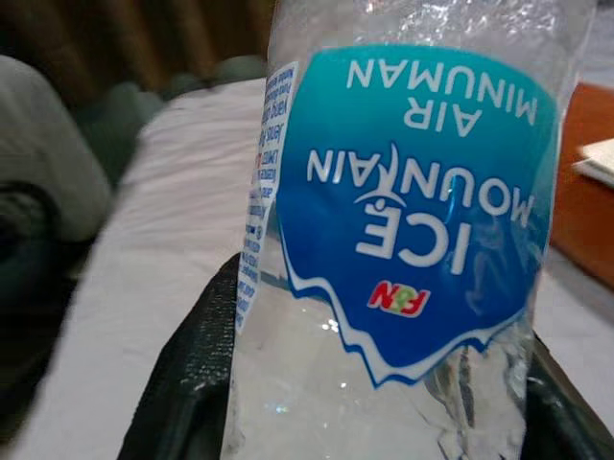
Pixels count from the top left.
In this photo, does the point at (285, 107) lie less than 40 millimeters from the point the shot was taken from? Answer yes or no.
No.
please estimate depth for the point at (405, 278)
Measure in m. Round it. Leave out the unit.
0.06
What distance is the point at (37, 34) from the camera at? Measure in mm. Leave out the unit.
804
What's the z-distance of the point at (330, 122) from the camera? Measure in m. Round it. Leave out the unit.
0.06
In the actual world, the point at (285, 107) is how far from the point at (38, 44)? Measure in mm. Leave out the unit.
1008
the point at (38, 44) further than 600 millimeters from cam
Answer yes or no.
Yes.
